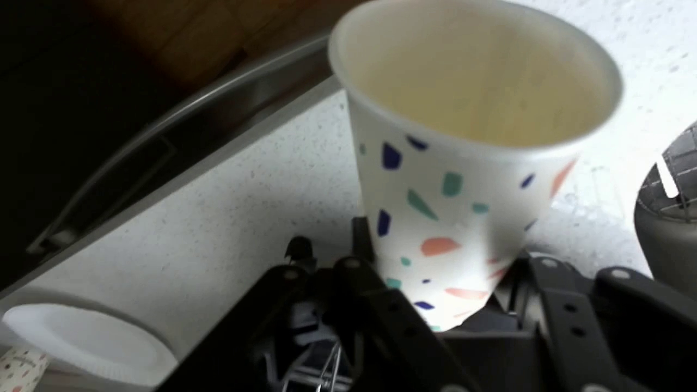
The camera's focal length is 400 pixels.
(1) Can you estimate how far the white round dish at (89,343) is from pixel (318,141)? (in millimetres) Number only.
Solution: 524
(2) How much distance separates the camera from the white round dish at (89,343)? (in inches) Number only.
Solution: 22.2
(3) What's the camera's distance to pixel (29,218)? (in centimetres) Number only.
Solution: 80.0
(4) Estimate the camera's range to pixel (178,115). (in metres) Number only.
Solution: 0.355
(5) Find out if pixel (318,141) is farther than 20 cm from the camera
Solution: Yes
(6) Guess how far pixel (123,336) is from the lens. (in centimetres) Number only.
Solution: 52.3
